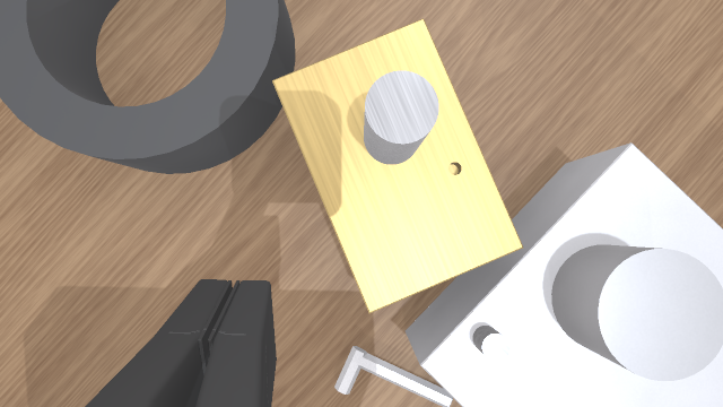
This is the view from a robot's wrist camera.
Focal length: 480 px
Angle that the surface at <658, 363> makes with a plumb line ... 90 deg
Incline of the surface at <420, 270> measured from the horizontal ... 0 deg
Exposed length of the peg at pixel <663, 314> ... 3 cm
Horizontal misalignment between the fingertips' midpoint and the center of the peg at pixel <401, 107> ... 6 cm
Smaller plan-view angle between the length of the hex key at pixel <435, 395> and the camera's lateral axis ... 25 deg
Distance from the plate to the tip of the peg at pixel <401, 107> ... 4 cm
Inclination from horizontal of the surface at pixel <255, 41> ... 0 deg
